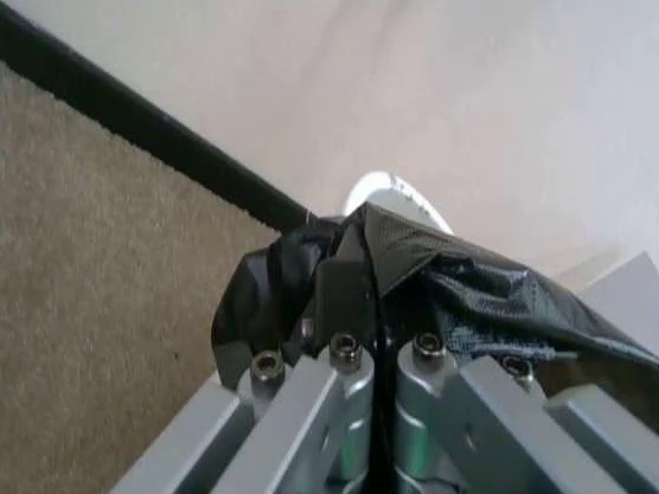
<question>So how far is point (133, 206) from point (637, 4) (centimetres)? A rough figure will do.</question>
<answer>64 centimetres</answer>
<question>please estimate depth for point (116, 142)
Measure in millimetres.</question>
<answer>458 millimetres</answer>
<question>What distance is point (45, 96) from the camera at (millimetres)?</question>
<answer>413 millimetres</answer>
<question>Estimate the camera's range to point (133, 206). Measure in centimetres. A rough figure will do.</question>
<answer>44 centimetres</answer>
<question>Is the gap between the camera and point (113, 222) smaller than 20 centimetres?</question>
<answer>nope</answer>
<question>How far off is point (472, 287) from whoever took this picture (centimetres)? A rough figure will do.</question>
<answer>12 centimetres</answer>
